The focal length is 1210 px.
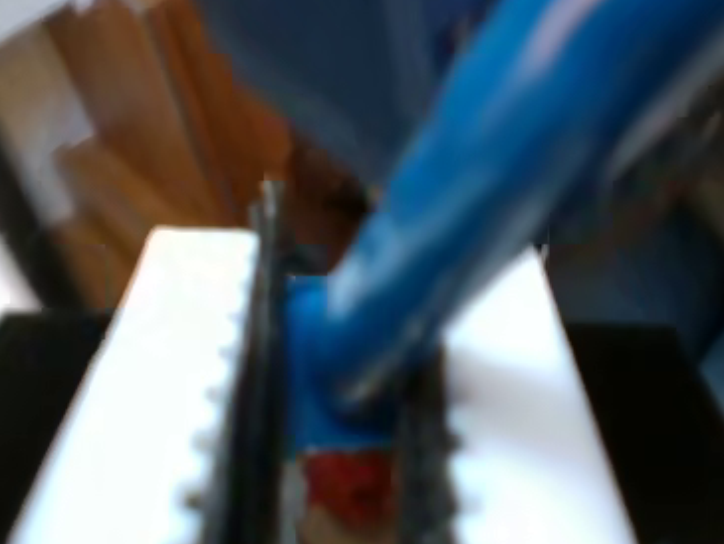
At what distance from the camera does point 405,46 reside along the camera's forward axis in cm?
47.5

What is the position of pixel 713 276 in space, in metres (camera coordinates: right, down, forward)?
(0.307, 0.004, 1.056)

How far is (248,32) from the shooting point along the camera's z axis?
1.977 feet

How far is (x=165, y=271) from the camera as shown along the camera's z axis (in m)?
0.100

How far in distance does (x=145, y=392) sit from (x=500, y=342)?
27 mm

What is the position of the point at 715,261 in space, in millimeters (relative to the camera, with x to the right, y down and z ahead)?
(309, -10, 1059)

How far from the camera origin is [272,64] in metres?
0.596

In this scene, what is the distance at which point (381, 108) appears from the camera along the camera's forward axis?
1.710ft

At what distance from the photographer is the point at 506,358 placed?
0.292 feet

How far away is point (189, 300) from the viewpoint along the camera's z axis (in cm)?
9.5

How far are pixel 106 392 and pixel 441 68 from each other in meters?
0.406

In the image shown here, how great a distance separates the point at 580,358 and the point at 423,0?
38.1 centimetres

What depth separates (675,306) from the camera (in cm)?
103.9

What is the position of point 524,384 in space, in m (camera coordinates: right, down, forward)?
(0.012, 0.008, 0.086)

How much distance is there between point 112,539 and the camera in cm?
6.8
